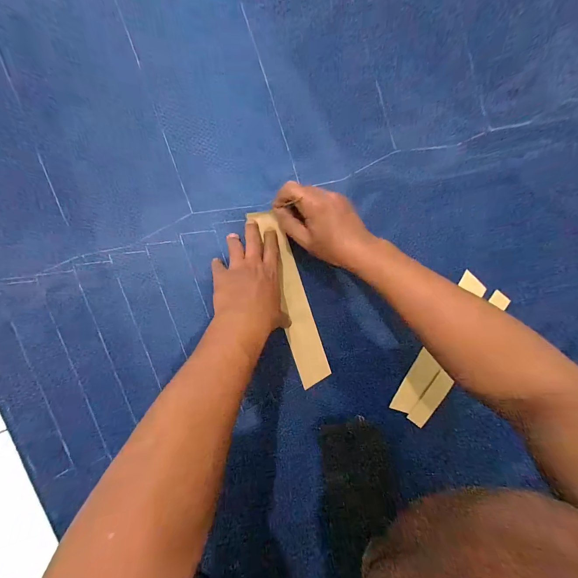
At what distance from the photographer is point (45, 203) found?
0.36 meters

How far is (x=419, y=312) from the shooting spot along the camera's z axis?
301 millimetres

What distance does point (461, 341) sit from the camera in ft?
0.92

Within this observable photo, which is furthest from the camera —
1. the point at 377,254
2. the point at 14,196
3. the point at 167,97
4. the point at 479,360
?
the point at 167,97

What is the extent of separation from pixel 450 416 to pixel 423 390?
0.05 metres

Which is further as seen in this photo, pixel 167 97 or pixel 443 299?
pixel 167 97

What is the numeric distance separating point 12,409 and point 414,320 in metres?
0.53

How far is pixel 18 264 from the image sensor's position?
0.36 metres

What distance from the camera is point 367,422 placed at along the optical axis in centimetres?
42.7

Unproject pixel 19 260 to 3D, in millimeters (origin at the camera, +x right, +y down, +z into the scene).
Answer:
(-351, -37, 362)

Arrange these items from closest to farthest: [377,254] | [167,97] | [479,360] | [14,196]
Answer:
[479,360], [377,254], [14,196], [167,97]

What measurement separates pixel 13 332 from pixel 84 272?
118mm

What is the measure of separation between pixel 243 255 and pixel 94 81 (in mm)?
313

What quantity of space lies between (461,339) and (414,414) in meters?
0.21

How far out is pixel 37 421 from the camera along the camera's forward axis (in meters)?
0.38

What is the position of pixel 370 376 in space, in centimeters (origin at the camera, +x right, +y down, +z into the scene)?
(13.0, 13.9, 44.2)

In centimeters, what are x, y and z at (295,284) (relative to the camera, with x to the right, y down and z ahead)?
(1.0, -0.7, 40.6)

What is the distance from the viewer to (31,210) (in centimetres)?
36.2

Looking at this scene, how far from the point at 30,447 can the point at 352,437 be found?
0.45m

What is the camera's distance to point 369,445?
0.42 metres

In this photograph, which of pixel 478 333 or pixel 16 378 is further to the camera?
pixel 16 378

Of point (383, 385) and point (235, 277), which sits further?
point (383, 385)

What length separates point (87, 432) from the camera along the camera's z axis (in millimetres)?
381
